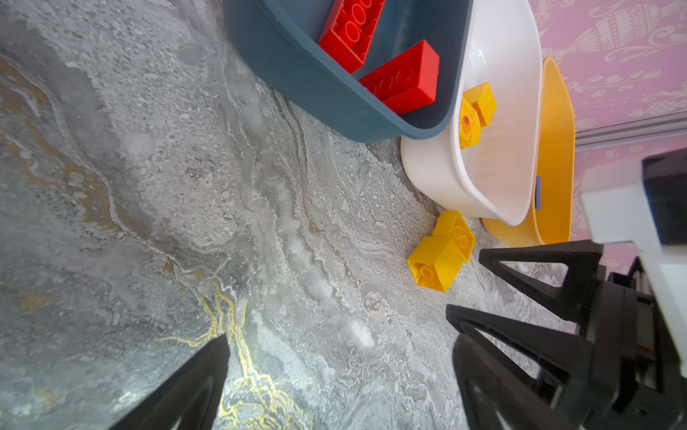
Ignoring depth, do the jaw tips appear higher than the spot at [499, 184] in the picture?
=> No.
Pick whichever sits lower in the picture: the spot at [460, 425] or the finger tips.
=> The spot at [460, 425].
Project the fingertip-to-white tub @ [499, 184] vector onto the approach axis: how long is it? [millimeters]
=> 207 millimeters.
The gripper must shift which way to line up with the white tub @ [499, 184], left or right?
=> Right.
